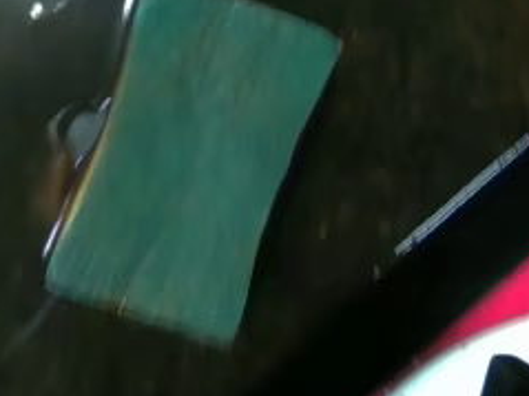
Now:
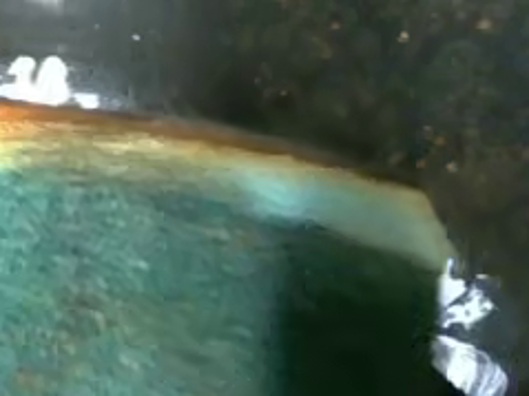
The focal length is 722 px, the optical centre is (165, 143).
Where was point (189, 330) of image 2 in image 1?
[259, 55]
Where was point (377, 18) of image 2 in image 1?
out of view
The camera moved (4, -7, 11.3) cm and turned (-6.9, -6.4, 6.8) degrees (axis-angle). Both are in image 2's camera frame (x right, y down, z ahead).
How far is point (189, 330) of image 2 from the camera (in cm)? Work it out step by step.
Match in image 1: (259, 55)
Lens distortion: small
Corrected for the turn = (259, 55) rotated by (6.9, 6.4, -6.8) degrees = (329, -54)
Parallax in y = -54 - 330 = -384 px
Pixels from centre = -54 - 143 = -197 px
Depth = (focal length * move down - pixels from centre * move ahead) / parallax = (722 * (-7) - (-197) * 11.3) / (-384) = (-5054 - (-2226.1)) / (-384) = -2827.9 / (-384) = 7.4 cm
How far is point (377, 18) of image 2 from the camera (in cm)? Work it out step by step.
Match in image 1: out of view, so can't triangulate
Estimated depth ≈ 9.2 cm
